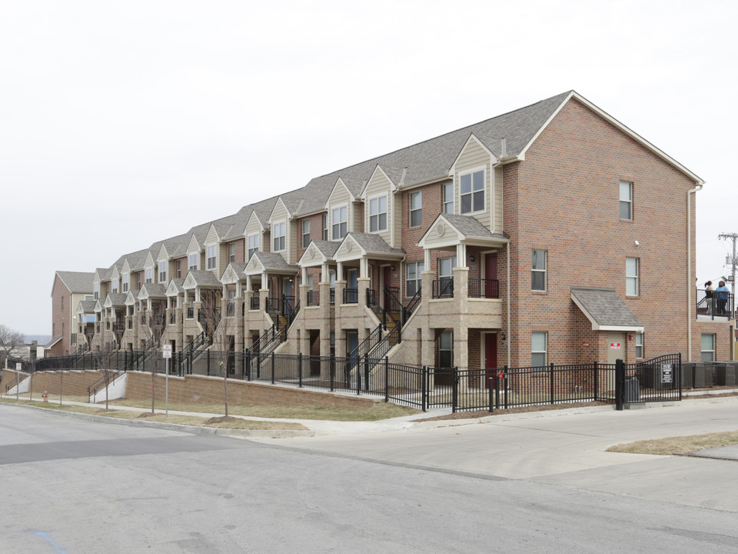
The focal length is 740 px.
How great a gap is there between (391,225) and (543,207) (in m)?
8.54

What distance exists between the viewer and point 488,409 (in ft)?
74.3

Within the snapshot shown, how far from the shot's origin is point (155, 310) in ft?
215

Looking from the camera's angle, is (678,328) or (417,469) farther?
(678,328)

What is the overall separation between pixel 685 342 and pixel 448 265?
38.0 feet

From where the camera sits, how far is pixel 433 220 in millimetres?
32765

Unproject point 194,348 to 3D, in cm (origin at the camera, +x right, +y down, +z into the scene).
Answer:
(-1196, 494, 5060)

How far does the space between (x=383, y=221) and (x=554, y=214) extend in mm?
9573

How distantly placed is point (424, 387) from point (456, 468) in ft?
30.7

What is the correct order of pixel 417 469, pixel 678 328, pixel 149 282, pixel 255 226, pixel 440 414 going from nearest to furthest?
1. pixel 417 469
2. pixel 440 414
3. pixel 678 328
4. pixel 255 226
5. pixel 149 282

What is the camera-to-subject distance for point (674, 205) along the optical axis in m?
33.9

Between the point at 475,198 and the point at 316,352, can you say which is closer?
the point at 475,198

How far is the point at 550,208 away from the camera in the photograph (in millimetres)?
29661

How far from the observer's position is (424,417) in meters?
21.7

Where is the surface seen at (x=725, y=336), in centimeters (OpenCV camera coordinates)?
(1726, 289, 3553)

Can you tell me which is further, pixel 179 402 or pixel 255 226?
pixel 255 226

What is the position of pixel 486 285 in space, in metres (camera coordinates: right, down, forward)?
(4.79, 0.36, 30.05)

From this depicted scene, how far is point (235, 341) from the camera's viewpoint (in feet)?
151

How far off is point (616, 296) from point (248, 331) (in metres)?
23.2

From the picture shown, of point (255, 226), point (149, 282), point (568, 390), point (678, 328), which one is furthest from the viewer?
point (149, 282)

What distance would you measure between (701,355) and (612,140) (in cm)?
1130

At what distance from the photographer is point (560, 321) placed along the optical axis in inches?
1167

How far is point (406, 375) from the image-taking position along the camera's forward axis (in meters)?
26.7
